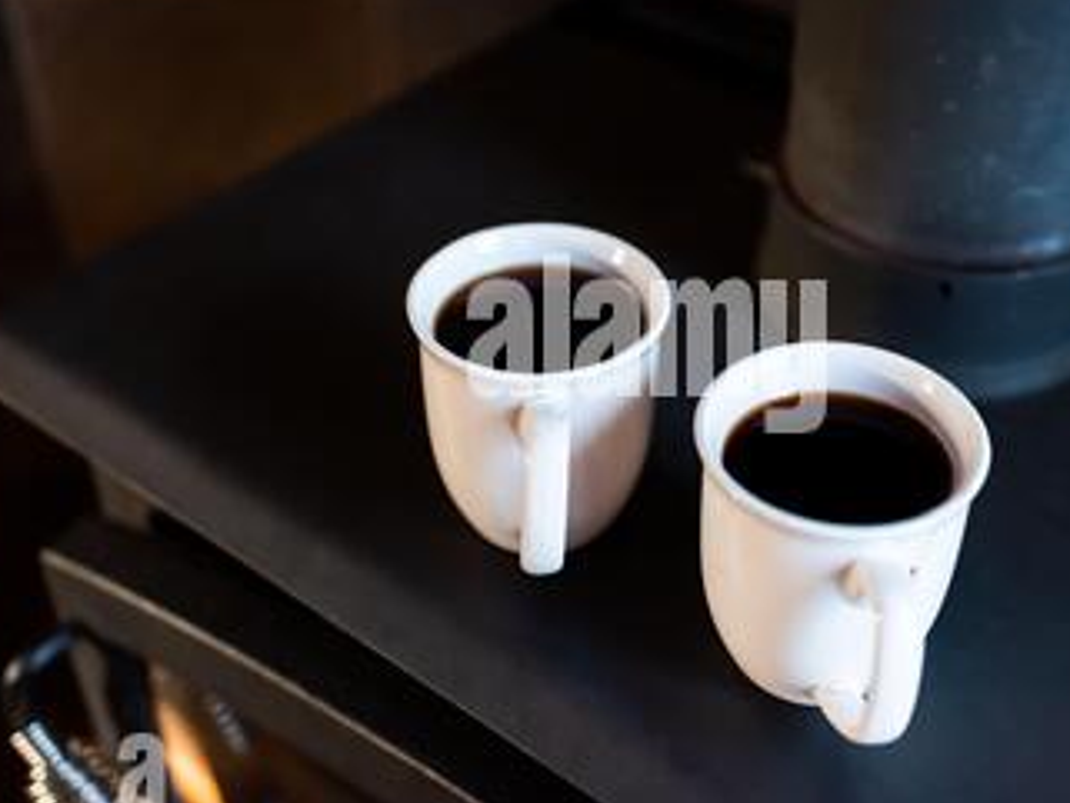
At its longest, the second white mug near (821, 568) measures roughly 4.8 inches.
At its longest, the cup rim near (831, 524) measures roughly 3.7 inches.
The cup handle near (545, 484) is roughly 0.6 inches across.
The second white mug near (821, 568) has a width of 3.1 inches.
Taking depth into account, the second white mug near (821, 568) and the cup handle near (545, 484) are 3.9 inches apart.
